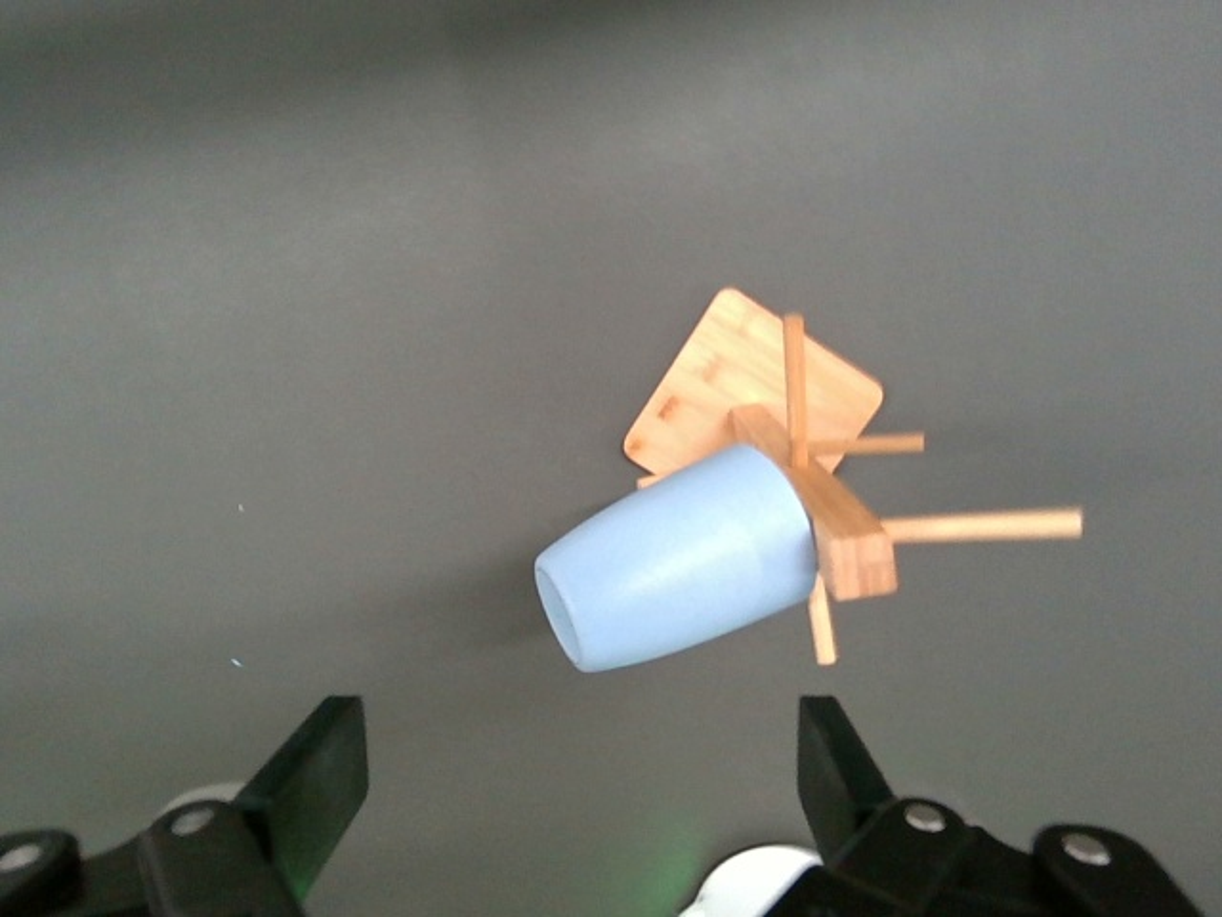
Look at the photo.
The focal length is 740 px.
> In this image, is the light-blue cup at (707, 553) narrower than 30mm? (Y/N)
N
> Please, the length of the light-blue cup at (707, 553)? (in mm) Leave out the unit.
115
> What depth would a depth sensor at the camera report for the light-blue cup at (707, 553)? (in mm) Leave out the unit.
298
